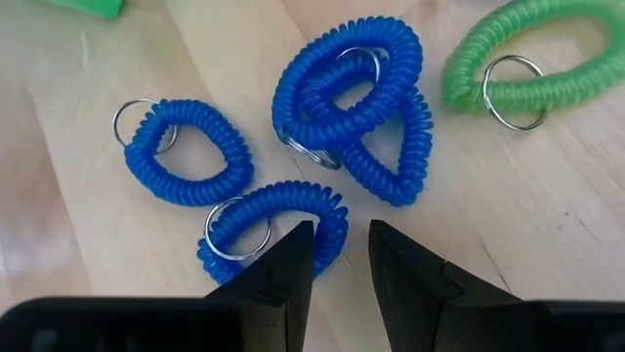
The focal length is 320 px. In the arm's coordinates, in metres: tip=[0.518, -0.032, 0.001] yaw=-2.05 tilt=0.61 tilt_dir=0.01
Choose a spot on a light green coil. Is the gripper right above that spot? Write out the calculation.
Light green coil: at (557, 91)
Going straight down, the gripper lands at: (344, 234)
Offset right in the picture: about 0.067 m
Offset up in the picture: about 0.040 m
Picture right, in the arm's axes = (cos(yaw), sin(yaw)) = (cos(-2.05), sin(-2.05)) = (-0.461, -0.887)
Picture up, in the arm's axes = (-sin(yaw), cos(yaw)) = (0.887, -0.461)
Move = offset right * picture right + offset up * picture up = 0.067 * (-0.461, -0.887) + 0.040 * (0.887, -0.461) = (0.005, -0.078) m
New position = tip + move = (0.518, -0.032) + (0.005, -0.078) = (0.523, -0.110) m
Distance to move = sqrt(0.005^2 + (-0.078)^2) = 0.078 m
Lined up (within 0.02 m)? 0.078 >= 0.02, so no
